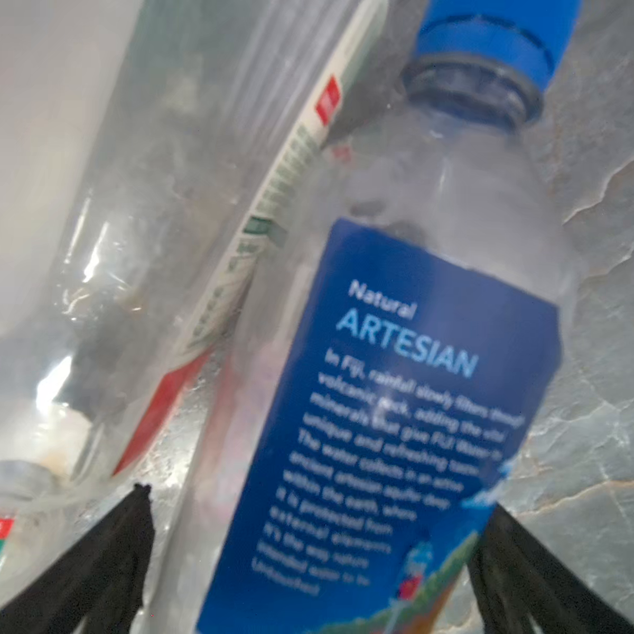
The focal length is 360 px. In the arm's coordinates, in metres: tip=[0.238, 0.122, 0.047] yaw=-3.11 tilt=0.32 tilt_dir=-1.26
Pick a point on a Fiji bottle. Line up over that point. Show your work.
Fiji bottle: pixel (398, 357)
Going straight down, the gripper lands at: (303, 508)
Gap right in the picture ~ 0.019 m
Gap up in the picture ~ 0.047 m
Picture right, in the arm's axes = (cos(yaw), sin(yaw)) = (cos(-3.11), sin(-3.11)) = (-1.000, -0.032)
Picture up, in the arm's axes = (-sin(yaw), cos(yaw)) = (0.032, -1.000)
Move = gap right * picture right + gap up * picture up = 0.019 * (-1.000, -0.032) + 0.047 * (0.032, -1.000) = (-0.017, -0.048) m
Goal = tip + move = (0.238, 0.122) + (-0.017, -0.048) = (0.221, 0.074) m
Length of the move = sqrt((-0.017)**2 + (-0.048)**2) = 0.051 m
Already lined up (within 0.02 m)? 0.051 >= 0.02, so no
